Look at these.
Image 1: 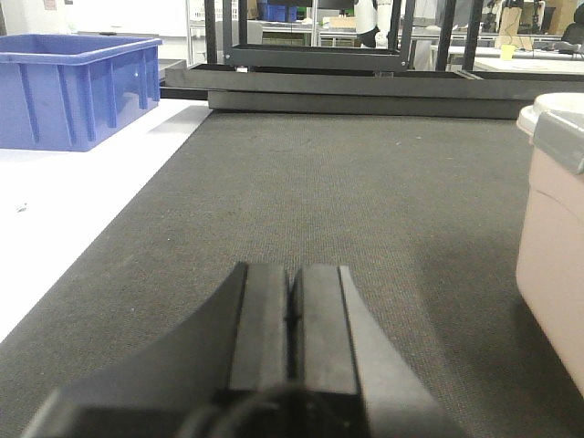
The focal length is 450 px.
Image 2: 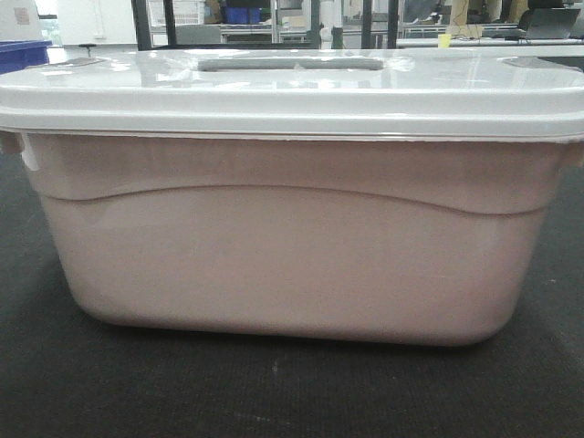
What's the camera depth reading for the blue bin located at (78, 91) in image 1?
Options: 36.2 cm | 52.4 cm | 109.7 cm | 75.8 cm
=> 75.8 cm
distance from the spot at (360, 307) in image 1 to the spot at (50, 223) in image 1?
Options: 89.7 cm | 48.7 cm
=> 48.7 cm
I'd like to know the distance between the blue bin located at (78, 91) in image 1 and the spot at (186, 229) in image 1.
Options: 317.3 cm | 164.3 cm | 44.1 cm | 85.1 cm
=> 44.1 cm
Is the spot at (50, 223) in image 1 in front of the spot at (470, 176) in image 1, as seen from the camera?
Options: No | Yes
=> Yes
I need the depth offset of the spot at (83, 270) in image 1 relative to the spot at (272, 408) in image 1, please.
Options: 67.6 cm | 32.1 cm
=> 32.1 cm
